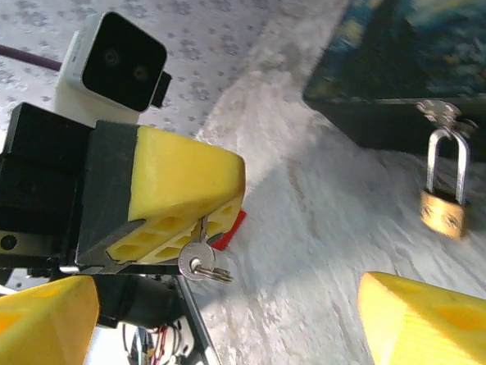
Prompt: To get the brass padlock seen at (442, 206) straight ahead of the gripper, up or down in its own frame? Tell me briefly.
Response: Move down.

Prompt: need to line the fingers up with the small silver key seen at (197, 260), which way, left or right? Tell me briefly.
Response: It's left for the small silver key seen at (197, 260).

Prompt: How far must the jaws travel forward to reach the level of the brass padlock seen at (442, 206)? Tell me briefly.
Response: About 4.3 inches.

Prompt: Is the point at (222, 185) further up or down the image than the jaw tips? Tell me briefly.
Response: In the image, the point at (222, 185) appears further up.

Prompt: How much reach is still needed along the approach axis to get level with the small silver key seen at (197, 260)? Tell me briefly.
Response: 0.9 inches ahead.

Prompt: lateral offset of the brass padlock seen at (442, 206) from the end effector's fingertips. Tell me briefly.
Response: Probably 5.6 inches right.

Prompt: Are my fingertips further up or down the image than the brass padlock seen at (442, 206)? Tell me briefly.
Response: In the image, the fingertips appear further down.

